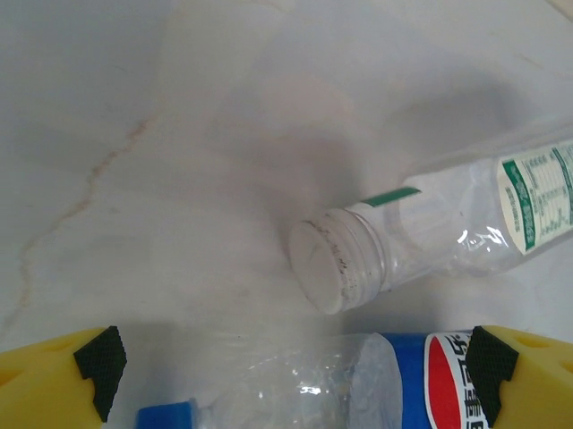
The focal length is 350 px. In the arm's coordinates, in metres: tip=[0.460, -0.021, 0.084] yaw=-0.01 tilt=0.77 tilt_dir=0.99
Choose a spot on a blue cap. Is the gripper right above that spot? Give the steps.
Blue cap: at (174, 416)
Where the gripper would land: (224, 320)
Offset right in the picture ~ -0.024 m
Offset up in the picture ~ -0.025 m
Picture right, in the arm's axes = (cos(yaw), sin(yaw)) = (cos(-0.01), sin(-0.01)) = (1.000, -0.010)
Picture up, in the arm's axes = (-sin(yaw), cos(yaw)) = (0.010, 1.000)
Move = offset right * picture right + offset up * picture up = -0.024 * (1.000, -0.010) + (-0.025) * (0.010, 1.000) = (-0.024, -0.025) m
Goal = tip + move = (0.460, -0.021) + (-0.024, -0.025) = (0.436, -0.046) m
Length of the move = sqrt((-0.024)**2 + (-0.025)**2) = 0.035 m
Lined up (within 0.02 m)? 0.035 >= 0.02, so no
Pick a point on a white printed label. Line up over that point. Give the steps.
White printed label: at (534, 179)
Where the gripper would land: (224, 320)
Offset right in the picture ~ 0.117 m
Offset up in the picture ~ 0.058 m
Picture right, in the arm's axes = (cos(yaw), sin(yaw)) = (cos(-0.01), sin(-0.01)) = (1.000, -0.010)
Picture up, in the arm's axes = (-sin(yaw), cos(yaw)) = (0.010, 1.000)
Move = offset right * picture right + offset up * picture up = 0.117 * (1.000, -0.010) + 0.058 * (0.010, 1.000) = (0.118, 0.057) m
Goal = tip + move = (0.460, -0.021) + (0.118, 0.057) = (0.578, 0.036) m
Length of the move = sqrt(0.118**2 + 0.057**2) = 0.131 m
Already lined up (within 0.02 m)? 0.131 >= 0.02, so no
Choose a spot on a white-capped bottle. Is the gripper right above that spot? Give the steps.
White-capped bottle: at (472, 218)
Where the gripper would land: (224, 320)
Offset right in the picture ~ 0.089 m
Offset up in the picture ~ 0.041 m
Picture right, in the arm's axes = (cos(yaw), sin(yaw)) = (cos(-0.01), sin(-0.01)) = (1.000, -0.010)
Picture up, in the arm's axes = (-sin(yaw), cos(yaw)) = (0.010, 1.000)
Move = offset right * picture right + offset up * picture up = 0.089 * (1.000, -0.010) + 0.041 * (0.010, 1.000) = (0.089, 0.040) m
Goal = tip + move = (0.460, -0.021) + (0.089, 0.040) = (0.549, 0.019) m
Length of the move = sqrt(0.089**2 + 0.040**2) = 0.098 m
Lined up (within 0.02 m)? 0.098 >= 0.02, so no
